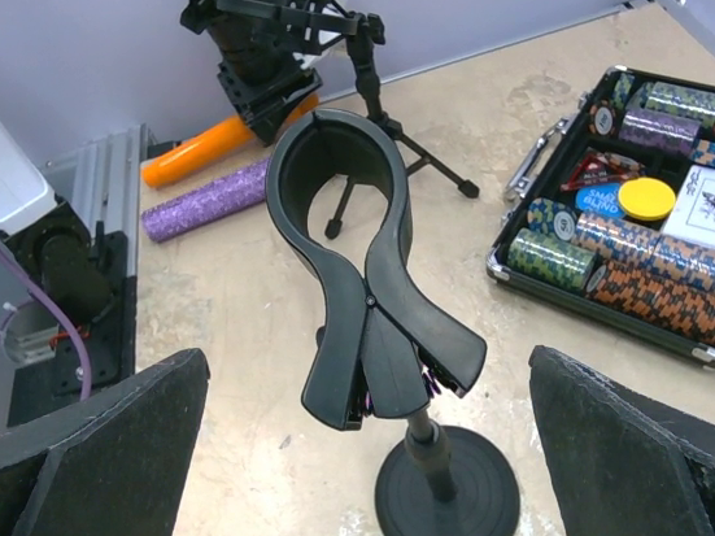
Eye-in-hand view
In camera coordinates, the spot at column 478, row 389 has a depth of forty-seven centimetres.
The picture puts the spot at column 330, row 3 at a depth of forty centimetres.
In terms of distance to the camera, between the spot at column 652, row 391 and the spot at column 61, row 515 the larger belongs to the spot at column 652, row 391.
The distance from the camera to the spot at column 476, row 491 comes out to forty-two centimetres.
The spot at column 600, row 353 sits forty-seven centimetres from the camera.
The depth at the spot at column 27, row 234 is forty-nine centimetres.
